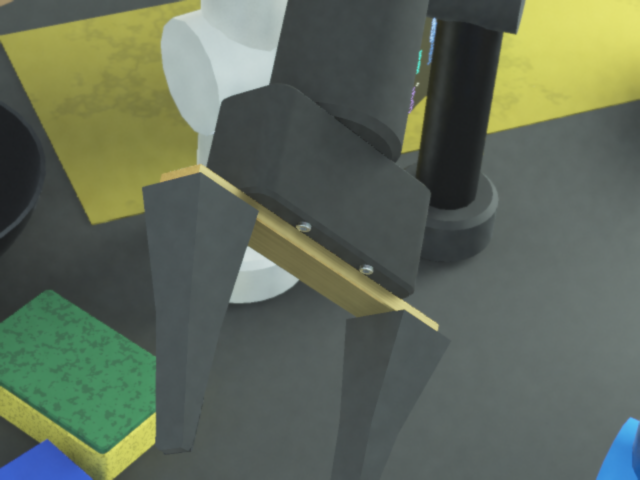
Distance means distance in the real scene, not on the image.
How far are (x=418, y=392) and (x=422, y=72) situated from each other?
631 mm

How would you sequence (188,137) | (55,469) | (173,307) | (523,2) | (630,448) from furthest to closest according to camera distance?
1. (188,137)
2. (523,2)
3. (55,469)
4. (630,448)
5. (173,307)

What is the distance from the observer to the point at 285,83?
64.7 cm

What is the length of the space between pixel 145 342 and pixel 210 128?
14.5cm

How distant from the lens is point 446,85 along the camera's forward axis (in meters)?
1.090

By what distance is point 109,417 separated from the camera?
1009 mm

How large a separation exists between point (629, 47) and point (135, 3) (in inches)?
14.33

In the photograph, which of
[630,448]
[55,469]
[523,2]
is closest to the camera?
[630,448]

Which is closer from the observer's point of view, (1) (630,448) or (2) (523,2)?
(1) (630,448)

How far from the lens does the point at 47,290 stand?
1.079m

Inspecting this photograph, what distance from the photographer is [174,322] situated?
1.911 ft

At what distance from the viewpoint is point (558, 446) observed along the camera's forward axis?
3.479 feet

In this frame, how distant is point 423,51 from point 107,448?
1.297 feet

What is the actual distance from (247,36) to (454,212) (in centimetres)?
20.9

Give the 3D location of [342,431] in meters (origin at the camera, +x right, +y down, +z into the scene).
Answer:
(0.008, 0.067, 0.646)

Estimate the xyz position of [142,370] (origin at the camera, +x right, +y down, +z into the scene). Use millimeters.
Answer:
(-100, 74, 1037)

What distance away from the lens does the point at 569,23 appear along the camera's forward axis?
1.368m

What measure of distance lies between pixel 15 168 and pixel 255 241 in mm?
555

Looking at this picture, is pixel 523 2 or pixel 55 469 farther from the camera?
pixel 523 2

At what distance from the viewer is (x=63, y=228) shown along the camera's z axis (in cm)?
116.7

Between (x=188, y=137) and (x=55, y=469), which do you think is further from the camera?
(x=188, y=137)

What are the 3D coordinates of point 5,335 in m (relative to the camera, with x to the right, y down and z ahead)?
(-0.179, 0.054, 1.049)

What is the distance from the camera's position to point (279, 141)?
0.612 meters
